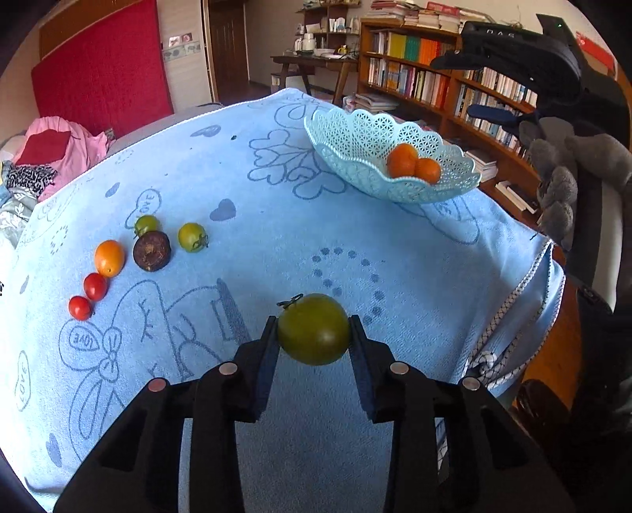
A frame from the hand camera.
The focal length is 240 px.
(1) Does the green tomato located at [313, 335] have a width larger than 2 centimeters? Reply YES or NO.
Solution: YES
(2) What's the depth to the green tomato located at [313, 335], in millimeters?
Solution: Roughly 103 millimeters.
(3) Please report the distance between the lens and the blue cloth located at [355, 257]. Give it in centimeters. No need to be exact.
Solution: Close to 21 centimeters.
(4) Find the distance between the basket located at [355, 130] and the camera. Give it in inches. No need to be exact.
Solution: Close to 12 inches.
